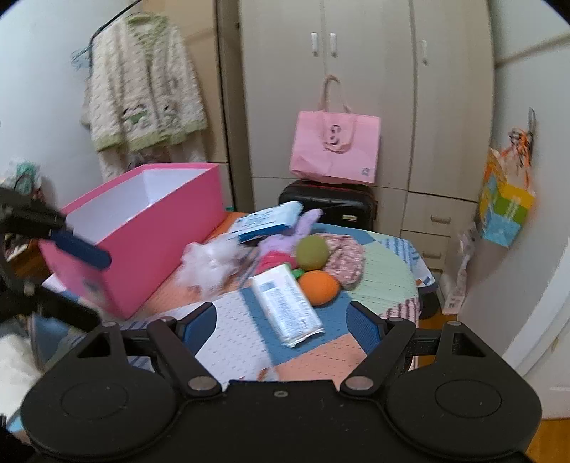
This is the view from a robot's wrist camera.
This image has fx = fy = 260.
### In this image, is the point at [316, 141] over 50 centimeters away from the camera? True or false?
true

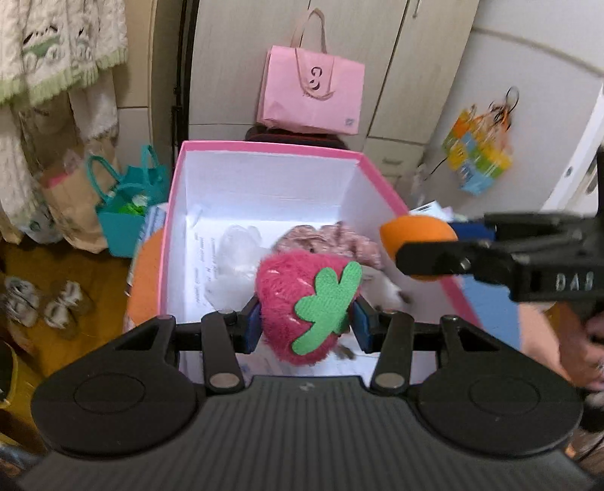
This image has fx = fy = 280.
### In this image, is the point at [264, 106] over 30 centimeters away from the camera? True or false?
true

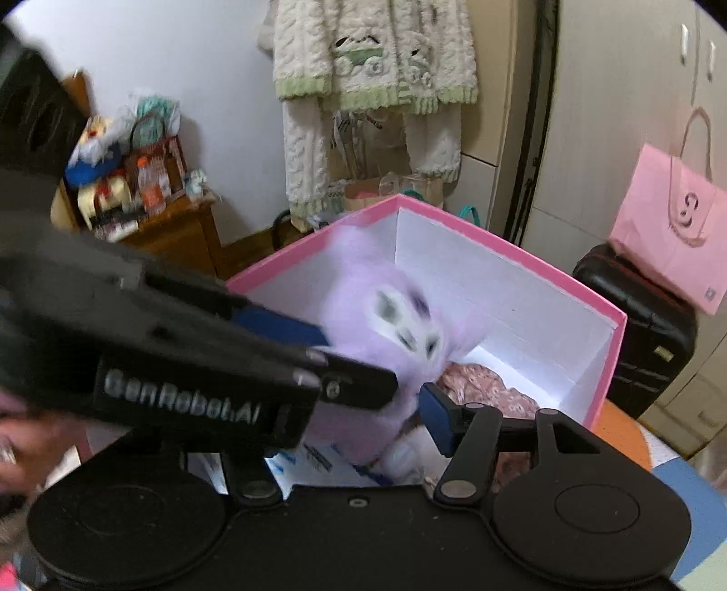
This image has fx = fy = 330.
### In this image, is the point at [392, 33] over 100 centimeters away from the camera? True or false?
false

